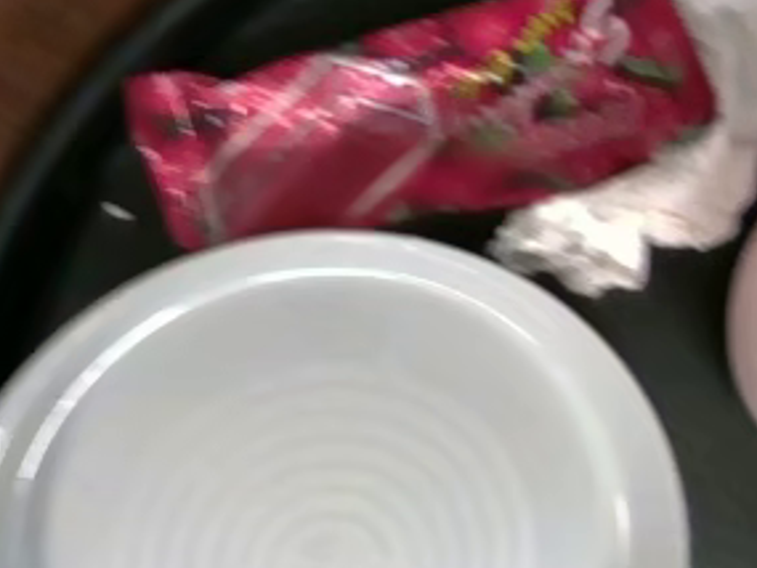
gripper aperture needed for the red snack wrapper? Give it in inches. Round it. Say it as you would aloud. two inches
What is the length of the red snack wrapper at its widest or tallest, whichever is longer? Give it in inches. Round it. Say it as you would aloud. five inches
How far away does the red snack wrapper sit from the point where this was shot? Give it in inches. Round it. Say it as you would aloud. eight inches
